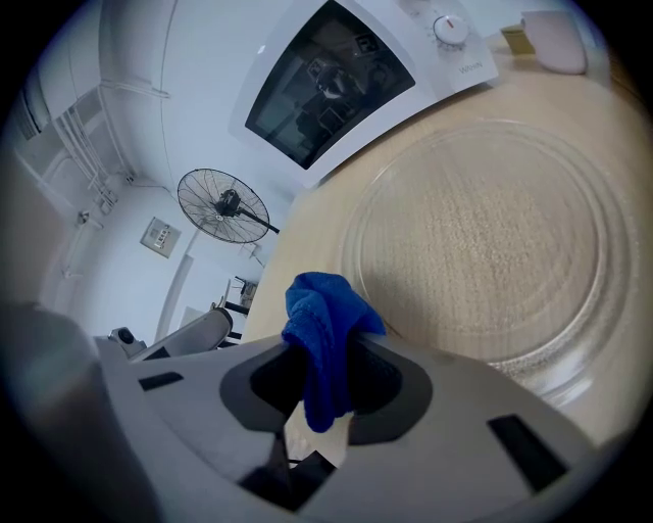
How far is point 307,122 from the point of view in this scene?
22.4cm

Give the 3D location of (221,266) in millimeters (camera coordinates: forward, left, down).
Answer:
(2275, 1792, 147)

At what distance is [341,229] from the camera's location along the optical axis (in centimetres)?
20.9

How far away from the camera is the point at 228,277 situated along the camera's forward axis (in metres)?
2.315

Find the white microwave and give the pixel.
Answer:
(347, 73)

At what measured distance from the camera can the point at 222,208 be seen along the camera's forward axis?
1.039m

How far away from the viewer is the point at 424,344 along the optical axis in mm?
80

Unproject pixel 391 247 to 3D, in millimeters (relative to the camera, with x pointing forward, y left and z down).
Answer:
(133, -55, -9)

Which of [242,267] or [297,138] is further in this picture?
[242,267]

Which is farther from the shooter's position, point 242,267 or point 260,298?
point 242,267

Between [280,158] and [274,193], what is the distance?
4.259 ft

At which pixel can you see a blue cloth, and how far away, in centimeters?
(324, 343), 8.8 centimeters

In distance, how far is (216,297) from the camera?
2.176 m

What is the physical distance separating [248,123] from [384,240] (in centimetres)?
33.9

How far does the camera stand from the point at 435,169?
126 mm

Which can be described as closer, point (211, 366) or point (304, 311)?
point (211, 366)

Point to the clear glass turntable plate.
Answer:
(501, 236)

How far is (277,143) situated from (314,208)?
0.163 meters

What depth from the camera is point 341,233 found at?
20.4cm

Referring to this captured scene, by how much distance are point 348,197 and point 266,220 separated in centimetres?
120.6
